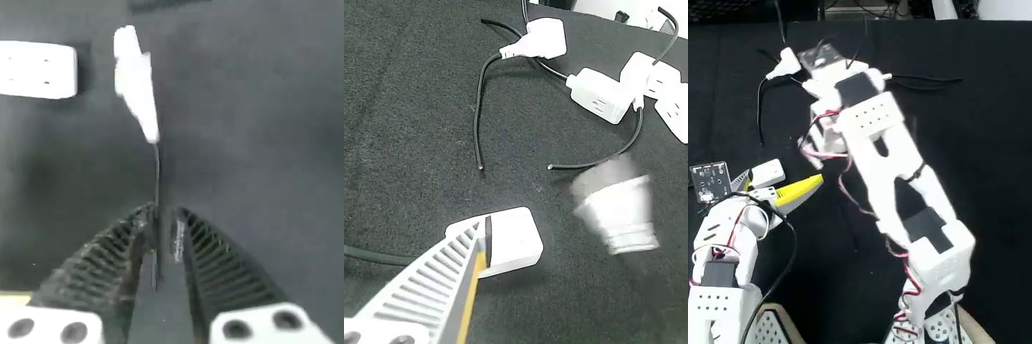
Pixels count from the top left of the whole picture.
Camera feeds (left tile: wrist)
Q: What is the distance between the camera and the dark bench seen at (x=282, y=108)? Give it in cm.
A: 20.1 cm
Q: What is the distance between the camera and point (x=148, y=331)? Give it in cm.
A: 27.3 cm
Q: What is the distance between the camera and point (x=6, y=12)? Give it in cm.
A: 19.7 cm
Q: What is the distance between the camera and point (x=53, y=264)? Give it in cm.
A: 25.7 cm
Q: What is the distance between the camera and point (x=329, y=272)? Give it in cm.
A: 23.8 cm
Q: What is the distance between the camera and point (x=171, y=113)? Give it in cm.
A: 20.9 cm
